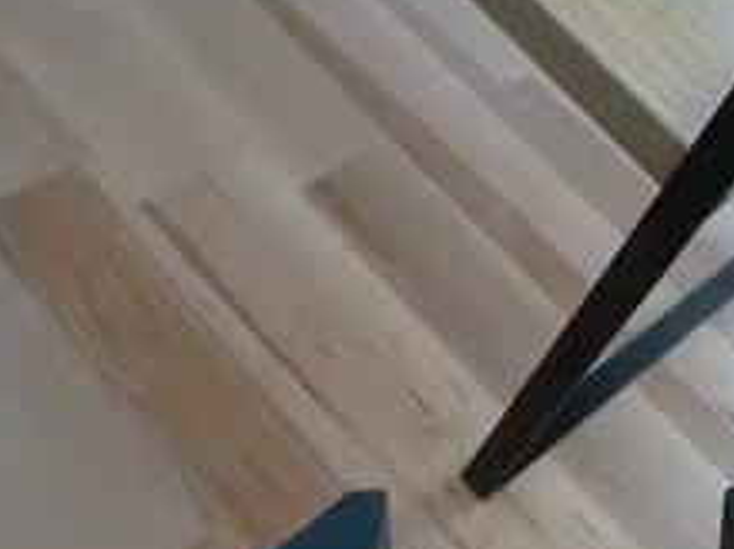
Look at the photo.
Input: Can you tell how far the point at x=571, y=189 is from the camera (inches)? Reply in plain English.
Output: I'd estimate 15.4 inches.
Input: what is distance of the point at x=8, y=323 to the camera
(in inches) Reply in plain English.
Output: Depth: 12.2 inches.
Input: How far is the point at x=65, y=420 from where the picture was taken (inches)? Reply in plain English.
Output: 11.7 inches, roughly.
